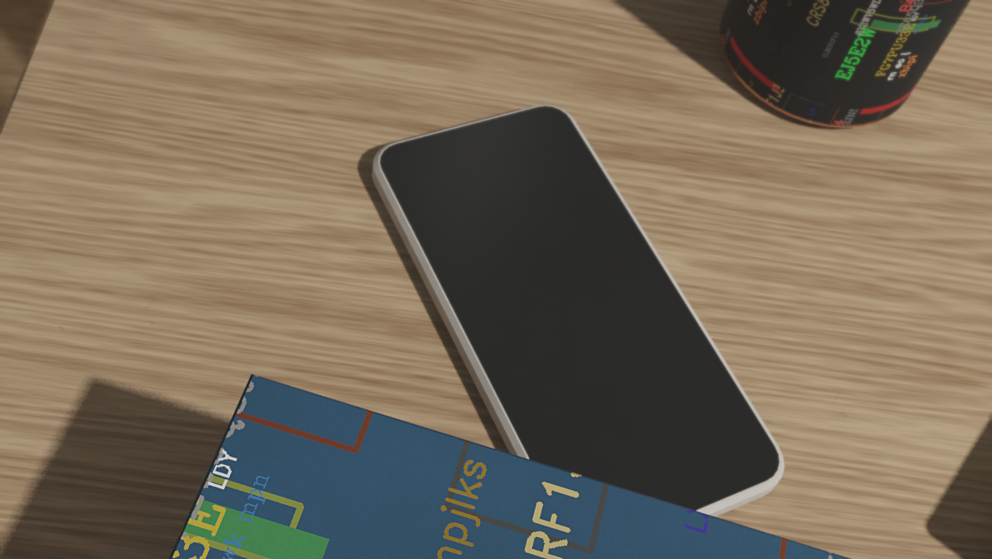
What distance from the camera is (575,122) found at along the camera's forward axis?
1.286 feet

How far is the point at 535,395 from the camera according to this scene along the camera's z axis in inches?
13.03

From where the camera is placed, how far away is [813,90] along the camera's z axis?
40.1 cm

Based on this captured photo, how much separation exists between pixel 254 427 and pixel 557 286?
0.124 meters

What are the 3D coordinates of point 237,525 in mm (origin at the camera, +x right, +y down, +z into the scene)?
(-54, 51, 243)

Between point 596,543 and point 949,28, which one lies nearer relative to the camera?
point 596,543

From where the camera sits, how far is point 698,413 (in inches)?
13.21

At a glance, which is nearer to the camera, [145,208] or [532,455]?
[532,455]

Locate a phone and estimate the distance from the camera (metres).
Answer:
[572, 313], 0.348 metres

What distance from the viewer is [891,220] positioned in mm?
399

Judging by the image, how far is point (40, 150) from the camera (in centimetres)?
36.2

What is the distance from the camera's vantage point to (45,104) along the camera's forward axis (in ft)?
1.222

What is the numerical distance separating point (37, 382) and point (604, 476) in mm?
156

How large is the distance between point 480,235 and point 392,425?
0.360 feet

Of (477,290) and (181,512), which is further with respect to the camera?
(477,290)

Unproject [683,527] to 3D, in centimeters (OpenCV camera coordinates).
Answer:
(4.1, 5.4, 25.8)

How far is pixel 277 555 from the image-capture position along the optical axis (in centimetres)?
24.1

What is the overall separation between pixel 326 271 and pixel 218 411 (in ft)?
0.181
